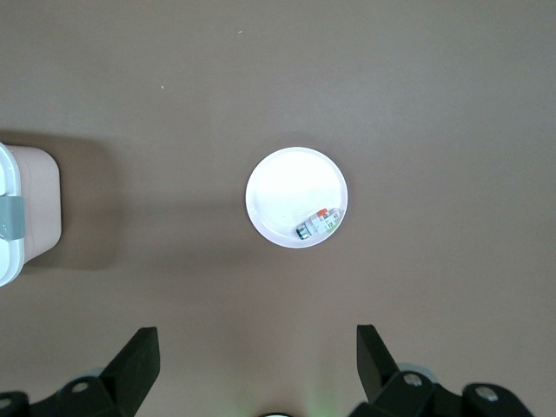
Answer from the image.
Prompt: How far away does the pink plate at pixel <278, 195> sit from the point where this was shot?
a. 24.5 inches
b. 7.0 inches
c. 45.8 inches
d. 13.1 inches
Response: a

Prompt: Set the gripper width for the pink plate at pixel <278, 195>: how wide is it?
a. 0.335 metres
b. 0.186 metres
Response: b

